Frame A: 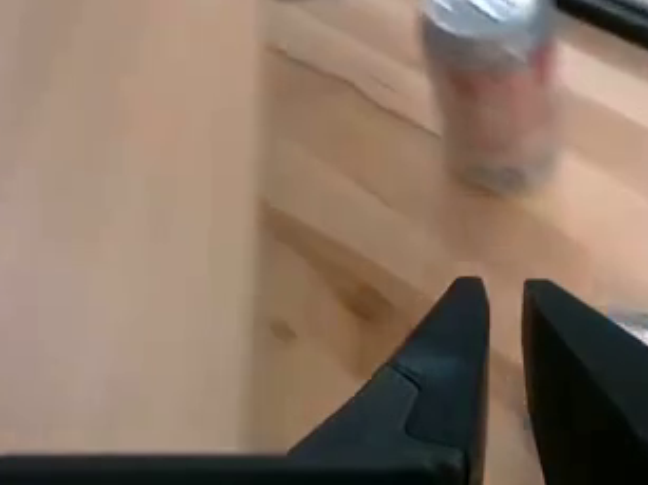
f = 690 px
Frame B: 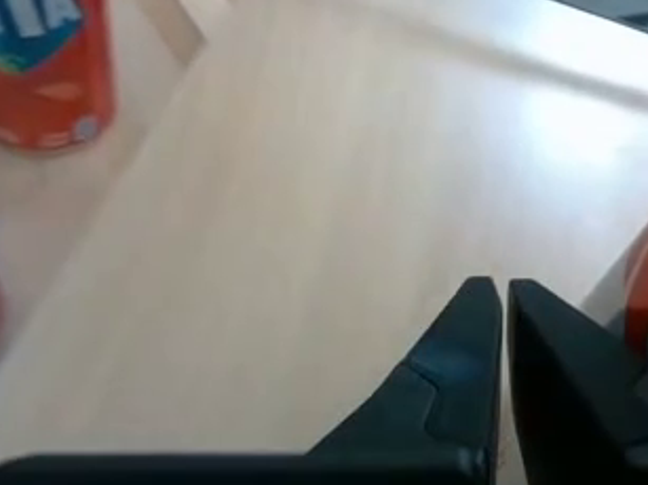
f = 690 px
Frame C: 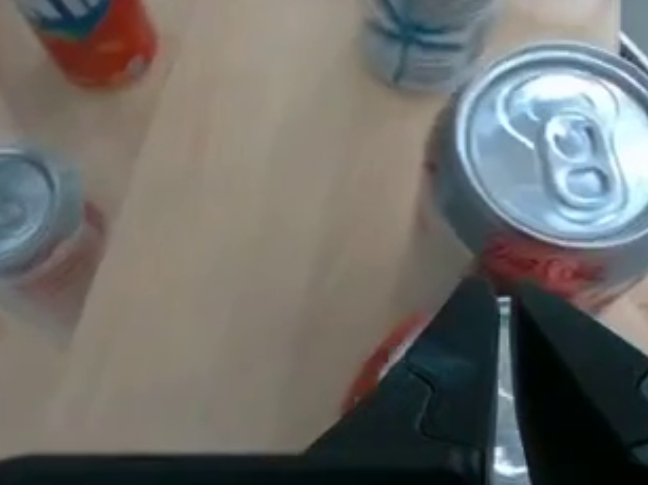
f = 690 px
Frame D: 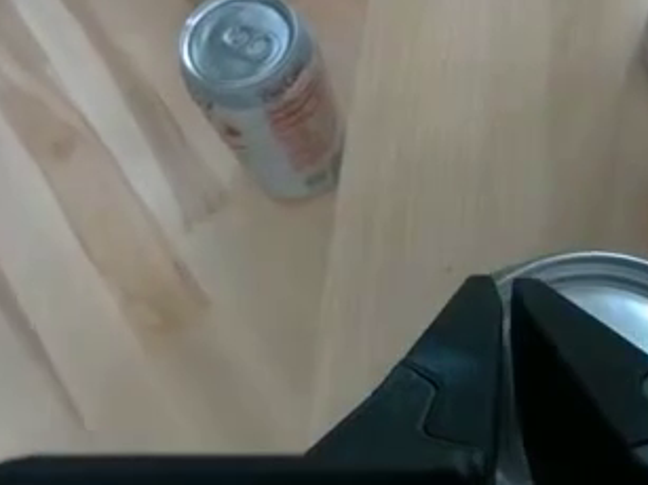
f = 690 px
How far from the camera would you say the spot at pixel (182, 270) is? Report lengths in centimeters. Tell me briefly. The spot at pixel (182, 270) sits about 41.9 centimetres away.
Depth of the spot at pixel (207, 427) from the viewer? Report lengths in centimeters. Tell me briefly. 38.5 centimetres or so.
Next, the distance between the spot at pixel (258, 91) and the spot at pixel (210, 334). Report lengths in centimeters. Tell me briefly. Around 15.1 centimetres.
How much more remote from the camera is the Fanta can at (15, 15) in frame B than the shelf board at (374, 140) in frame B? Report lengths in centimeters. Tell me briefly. Depth difference is 9.1 centimetres.
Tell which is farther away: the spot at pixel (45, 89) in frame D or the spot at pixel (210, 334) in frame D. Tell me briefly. The spot at pixel (45, 89) in frame D is deeper.
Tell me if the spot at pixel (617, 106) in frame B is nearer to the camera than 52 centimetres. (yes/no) Yes.
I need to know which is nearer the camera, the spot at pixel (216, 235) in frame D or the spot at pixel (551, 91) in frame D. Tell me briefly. The spot at pixel (551, 91) in frame D sits closer.
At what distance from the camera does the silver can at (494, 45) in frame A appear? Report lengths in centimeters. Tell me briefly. Close to 28.0 centimetres.
